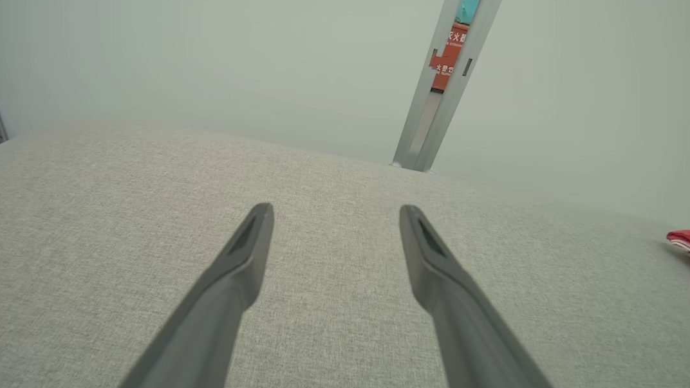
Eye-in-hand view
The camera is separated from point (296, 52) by 63.6 cm.
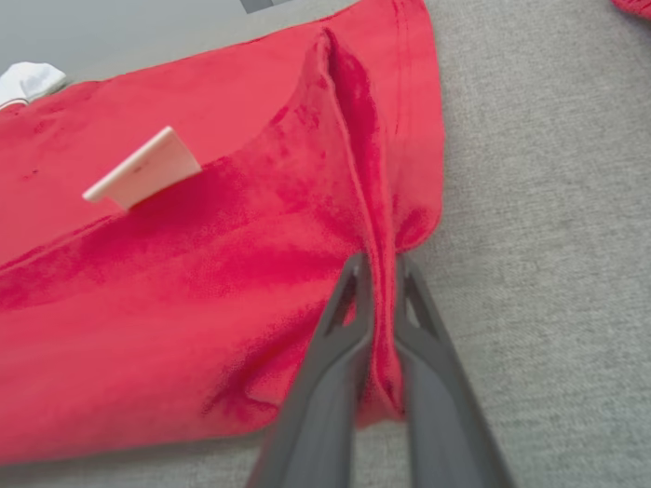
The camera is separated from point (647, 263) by 12.2 cm.
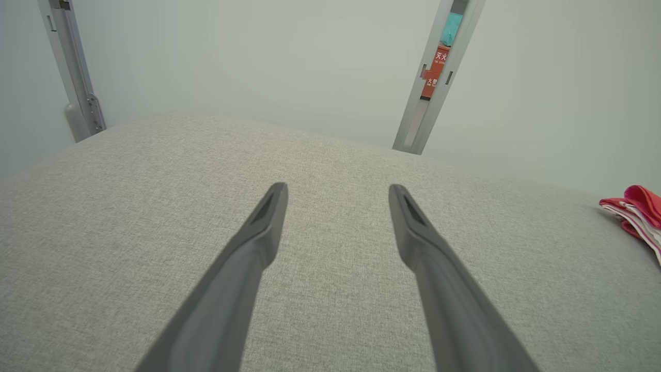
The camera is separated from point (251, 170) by 33.0 cm.
